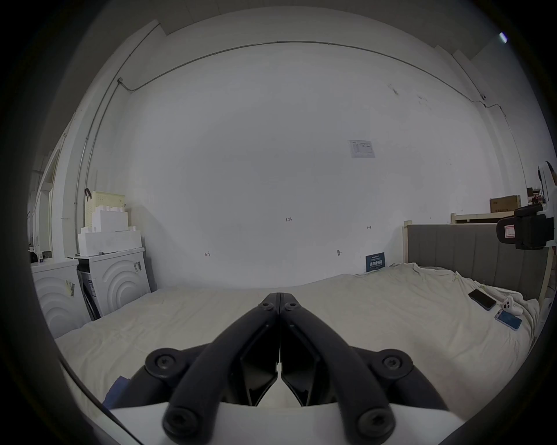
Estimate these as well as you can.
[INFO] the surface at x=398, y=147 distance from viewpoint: 113.5 cm
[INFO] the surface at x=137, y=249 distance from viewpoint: 101.1 cm
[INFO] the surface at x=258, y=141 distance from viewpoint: 117.5 cm
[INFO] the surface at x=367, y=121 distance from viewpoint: 114.6 cm
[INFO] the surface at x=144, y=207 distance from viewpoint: 120.6 cm
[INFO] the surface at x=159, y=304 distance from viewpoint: 74.9 cm
